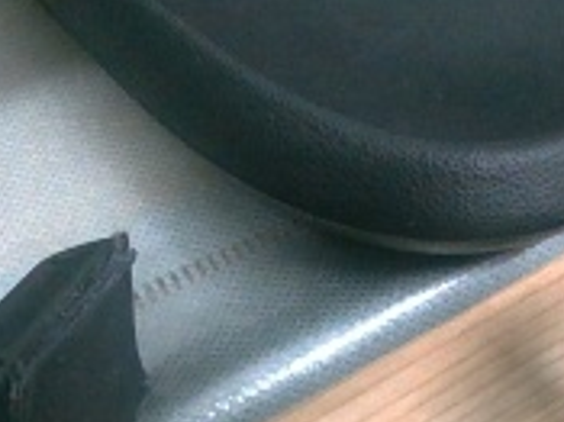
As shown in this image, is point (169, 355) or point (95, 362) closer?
point (95, 362)

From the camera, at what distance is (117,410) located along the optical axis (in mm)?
88

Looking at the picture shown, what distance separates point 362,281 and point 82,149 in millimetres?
59

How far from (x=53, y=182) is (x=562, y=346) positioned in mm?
93

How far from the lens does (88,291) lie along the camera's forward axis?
0.257 feet

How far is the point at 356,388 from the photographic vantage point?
0.350 feet

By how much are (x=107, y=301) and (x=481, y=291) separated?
60mm

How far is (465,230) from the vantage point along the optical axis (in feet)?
0.297

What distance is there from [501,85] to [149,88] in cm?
5.1

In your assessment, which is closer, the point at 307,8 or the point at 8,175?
the point at 307,8

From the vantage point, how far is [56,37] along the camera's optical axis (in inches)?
5.92

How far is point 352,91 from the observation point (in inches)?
3.78

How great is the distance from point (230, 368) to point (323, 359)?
14 mm

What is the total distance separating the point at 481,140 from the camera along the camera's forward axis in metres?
0.091

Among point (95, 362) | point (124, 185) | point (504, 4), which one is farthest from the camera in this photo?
point (124, 185)

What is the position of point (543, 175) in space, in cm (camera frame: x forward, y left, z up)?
(9.0, -3.4, 0.4)

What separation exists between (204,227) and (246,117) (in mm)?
30

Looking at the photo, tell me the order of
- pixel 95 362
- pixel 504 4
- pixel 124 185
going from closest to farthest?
pixel 95 362 → pixel 504 4 → pixel 124 185

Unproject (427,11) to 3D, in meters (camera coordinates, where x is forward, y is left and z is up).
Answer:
(0.105, -0.022, 0.029)

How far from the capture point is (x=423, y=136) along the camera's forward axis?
0.300 feet

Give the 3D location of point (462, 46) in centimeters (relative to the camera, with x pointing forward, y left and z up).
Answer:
(10.1, -2.6, 2.3)

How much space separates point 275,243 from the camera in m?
0.119

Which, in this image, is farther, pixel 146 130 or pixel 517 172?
pixel 146 130
